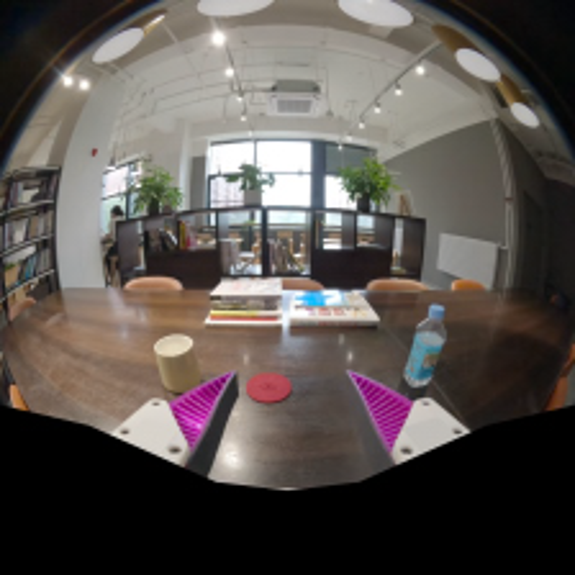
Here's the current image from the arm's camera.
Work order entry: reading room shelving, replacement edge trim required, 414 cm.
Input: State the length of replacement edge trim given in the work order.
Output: The work order calls for 414 cm of edge trim.
Input: Tell me the distance between the camera and point <453, 227>.
Output: 3.16 metres
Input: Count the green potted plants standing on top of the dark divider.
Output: There are three potted plants on the divider.
Input: How much greater is the camera distance to point <204, 165> than to point <111, 293>?
Output: 4.71 metres
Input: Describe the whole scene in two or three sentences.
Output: A wide fisheye view shows a long brown table in a bright room, with a pale cup, a red disc, a bottle and stacked books on top. Chairs line the far side, and behind them a dark shelving divider holds green potted plants in front of large windows. Lights hang from the white ceiling, and a tall bookshelf stands at the left.
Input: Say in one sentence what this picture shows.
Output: A gripper with two magenta-lined fingers is held over a dark wooden table with a cup, a coaster, a bottle and books on it.
Input: For this image, determine the depth of the flat red coaster at <270, 388>.
Output: 0.40 metres
